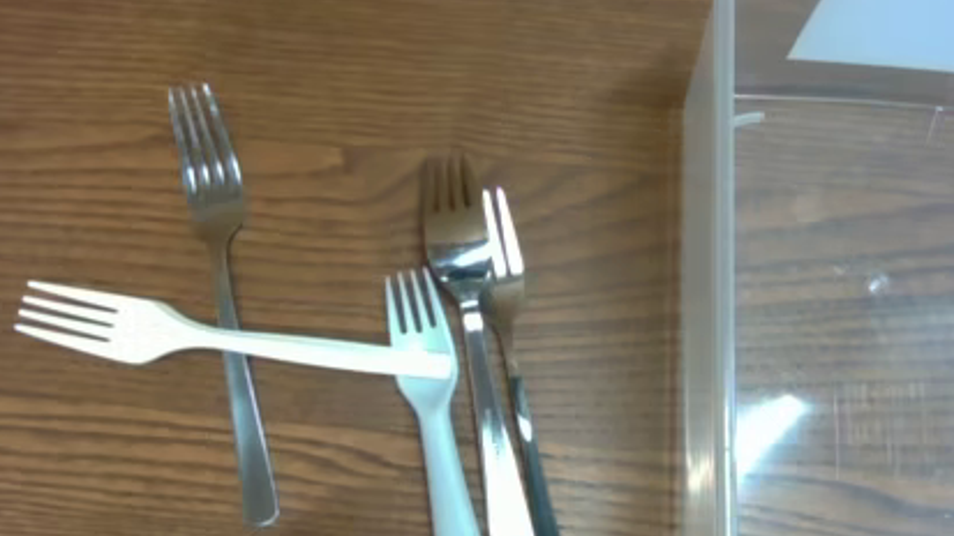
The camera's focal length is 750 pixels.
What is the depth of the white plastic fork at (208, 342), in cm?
31.5
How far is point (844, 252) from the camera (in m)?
0.318
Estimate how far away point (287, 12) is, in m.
0.346
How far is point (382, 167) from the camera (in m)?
0.327
